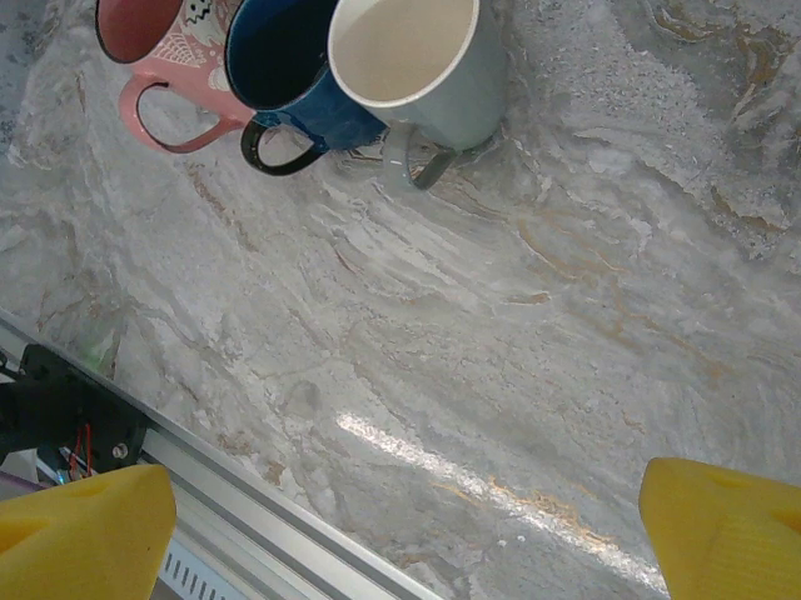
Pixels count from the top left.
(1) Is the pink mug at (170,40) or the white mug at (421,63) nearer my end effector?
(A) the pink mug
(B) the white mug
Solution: (B)
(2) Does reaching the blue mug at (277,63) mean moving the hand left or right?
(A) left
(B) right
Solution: (A)
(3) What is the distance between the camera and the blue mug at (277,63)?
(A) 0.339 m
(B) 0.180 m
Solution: (A)
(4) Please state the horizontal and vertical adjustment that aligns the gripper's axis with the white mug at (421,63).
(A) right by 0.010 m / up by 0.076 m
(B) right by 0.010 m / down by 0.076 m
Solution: (A)
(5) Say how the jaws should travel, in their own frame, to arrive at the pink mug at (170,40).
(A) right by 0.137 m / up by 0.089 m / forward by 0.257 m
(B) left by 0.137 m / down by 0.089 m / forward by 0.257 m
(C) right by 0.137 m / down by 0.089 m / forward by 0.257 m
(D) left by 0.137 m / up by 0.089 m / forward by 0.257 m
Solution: (D)
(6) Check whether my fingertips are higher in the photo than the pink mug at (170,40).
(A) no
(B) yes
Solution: (A)
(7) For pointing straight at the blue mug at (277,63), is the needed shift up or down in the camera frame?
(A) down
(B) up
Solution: (B)
